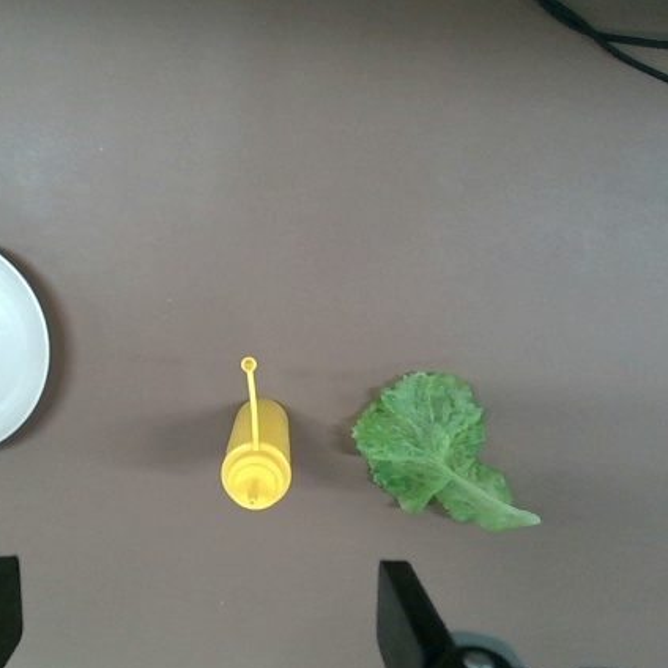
Input: If the arm adds an item to the left end of the row formed by the lettuce leaf and the yellow squeeze bottle located at (257, 460), which one does it go next to, the yellow squeeze bottle located at (257, 460) or the lettuce leaf?
Output: the yellow squeeze bottle
Input: If this image were rotated 180 degrees, on which side of the yellow squeeze bottle located at (257, 460) would the lettuce leaf be, right or left?
Output: left
